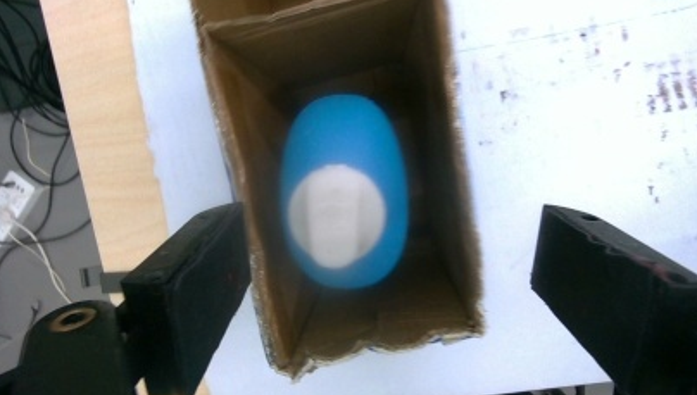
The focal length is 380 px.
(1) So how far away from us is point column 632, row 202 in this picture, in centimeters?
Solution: 31.7
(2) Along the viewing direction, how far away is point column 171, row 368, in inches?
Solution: 2.6
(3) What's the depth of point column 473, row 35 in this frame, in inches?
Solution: 12.4
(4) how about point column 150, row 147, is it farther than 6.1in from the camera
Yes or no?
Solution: Yes.
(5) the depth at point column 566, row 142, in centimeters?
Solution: 31.7
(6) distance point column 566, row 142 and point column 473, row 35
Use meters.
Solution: 0.121
